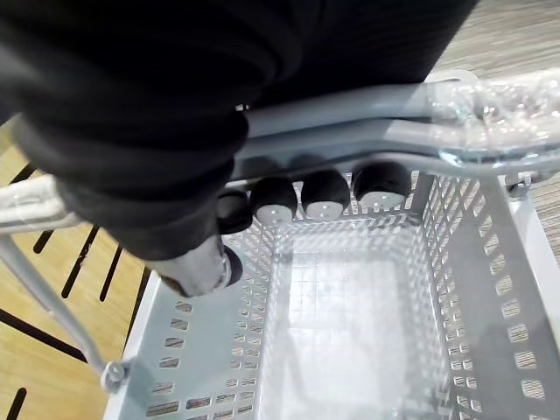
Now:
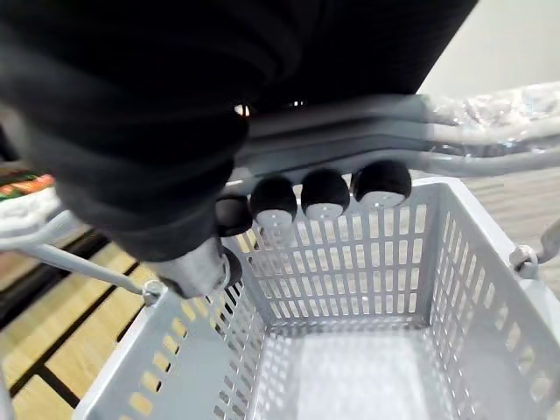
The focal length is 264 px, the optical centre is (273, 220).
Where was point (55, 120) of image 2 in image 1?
on the gripper
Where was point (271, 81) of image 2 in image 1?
on the gripper
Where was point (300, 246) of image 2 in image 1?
hidden
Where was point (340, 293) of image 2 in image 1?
hidden
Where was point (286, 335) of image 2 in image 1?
hidden
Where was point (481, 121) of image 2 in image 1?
moved
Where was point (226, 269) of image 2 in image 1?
on the gripper
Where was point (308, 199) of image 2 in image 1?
on the gripper
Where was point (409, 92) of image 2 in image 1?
on the gripper
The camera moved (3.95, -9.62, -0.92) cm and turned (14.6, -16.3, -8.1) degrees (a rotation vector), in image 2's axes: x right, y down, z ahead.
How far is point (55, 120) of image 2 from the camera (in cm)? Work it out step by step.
Match in image 1: it moves with the camera, so can't triangulate
Depth by eye ≈ 4.4 cm
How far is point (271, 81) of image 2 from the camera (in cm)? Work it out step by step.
Match in image 1: it moves with the camera, so can't triangulate
Depth by eye ≈ 6.2 cm
